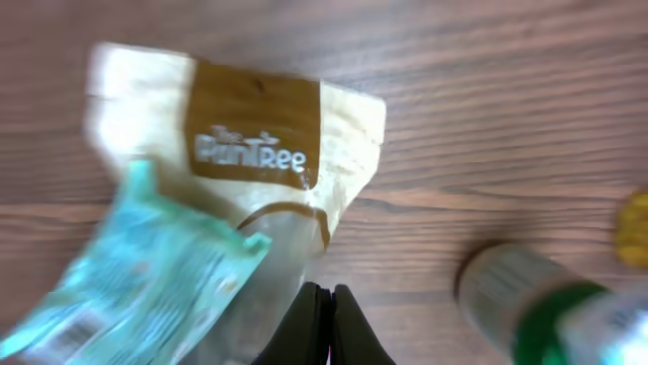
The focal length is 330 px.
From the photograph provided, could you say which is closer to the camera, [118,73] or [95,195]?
[118,73]

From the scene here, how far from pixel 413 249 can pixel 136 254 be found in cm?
16.6

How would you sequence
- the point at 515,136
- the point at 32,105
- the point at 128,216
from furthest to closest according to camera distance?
the point at 515,136, the point at 32,105, the point at 128,216

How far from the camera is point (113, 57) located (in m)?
0.17

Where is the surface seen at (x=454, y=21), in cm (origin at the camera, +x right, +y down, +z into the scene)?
(7.9, -9.9, 20.0)

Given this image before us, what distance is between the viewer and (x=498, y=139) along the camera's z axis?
217 millimetres

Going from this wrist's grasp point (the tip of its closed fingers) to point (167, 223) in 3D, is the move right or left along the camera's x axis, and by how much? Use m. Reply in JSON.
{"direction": "left", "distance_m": 0.072}

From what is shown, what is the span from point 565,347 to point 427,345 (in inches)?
4.34

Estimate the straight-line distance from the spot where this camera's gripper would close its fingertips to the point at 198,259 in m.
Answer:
0.09

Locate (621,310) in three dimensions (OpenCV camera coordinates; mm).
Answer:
(119, 51, 131)

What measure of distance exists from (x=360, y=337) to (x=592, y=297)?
0.15 metres

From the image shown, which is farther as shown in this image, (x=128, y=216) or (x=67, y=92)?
(x=67, y=92)

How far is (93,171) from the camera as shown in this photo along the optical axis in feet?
0.63

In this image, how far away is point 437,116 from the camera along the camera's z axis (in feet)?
0.69

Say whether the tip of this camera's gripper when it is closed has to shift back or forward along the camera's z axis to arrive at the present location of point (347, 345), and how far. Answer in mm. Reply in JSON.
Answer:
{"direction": "back", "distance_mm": 35}

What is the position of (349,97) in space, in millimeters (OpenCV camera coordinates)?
(14, -50, 191)

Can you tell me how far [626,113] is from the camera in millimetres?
224

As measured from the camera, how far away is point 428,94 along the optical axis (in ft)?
0.68

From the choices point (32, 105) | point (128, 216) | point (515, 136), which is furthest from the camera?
point (515, 136)

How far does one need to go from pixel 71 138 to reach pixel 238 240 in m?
0.12

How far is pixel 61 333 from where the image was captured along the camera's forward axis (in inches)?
6.45

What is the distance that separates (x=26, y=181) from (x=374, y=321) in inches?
9.18

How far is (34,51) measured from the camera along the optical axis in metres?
0.18

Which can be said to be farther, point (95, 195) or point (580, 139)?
point (580, 139)

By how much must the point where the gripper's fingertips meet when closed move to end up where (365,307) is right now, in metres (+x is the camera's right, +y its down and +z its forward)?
(0.029, 0.052, 0.133)

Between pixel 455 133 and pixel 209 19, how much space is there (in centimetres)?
16.4

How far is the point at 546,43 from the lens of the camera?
0.685ft
